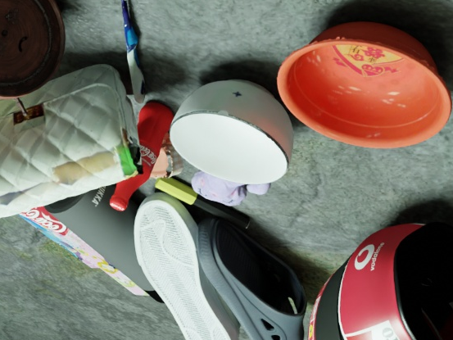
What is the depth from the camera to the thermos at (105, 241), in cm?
100.1
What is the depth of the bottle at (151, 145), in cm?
75.8
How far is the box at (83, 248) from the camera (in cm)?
118.3
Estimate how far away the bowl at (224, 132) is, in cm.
69.3
